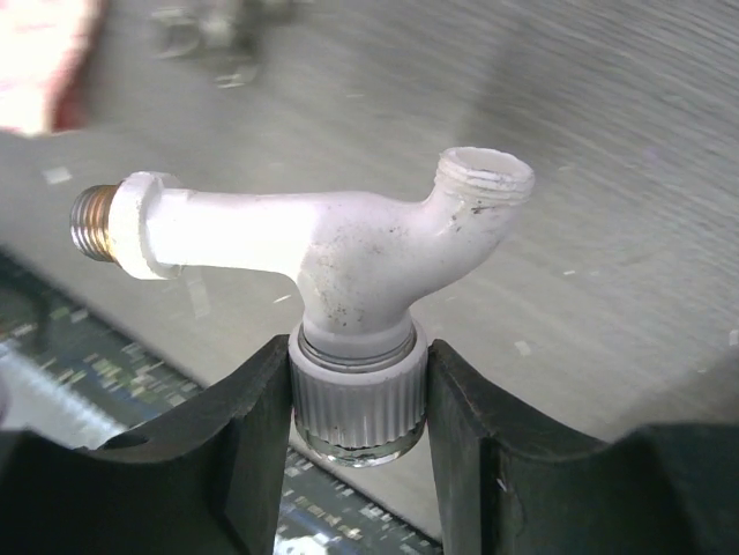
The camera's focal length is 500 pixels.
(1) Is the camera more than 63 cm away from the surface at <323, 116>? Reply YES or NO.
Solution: NO
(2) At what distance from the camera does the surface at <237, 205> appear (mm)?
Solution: I'd estimate 115 mm.
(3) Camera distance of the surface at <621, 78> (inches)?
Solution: About 8.0 in.
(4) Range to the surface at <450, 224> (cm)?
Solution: Its depth is about 10.2 cm.
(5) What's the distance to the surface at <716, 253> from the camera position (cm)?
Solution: Its depth is about 21.7 cm.
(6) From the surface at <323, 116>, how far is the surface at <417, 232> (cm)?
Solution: The distance is about 17.5 cm.
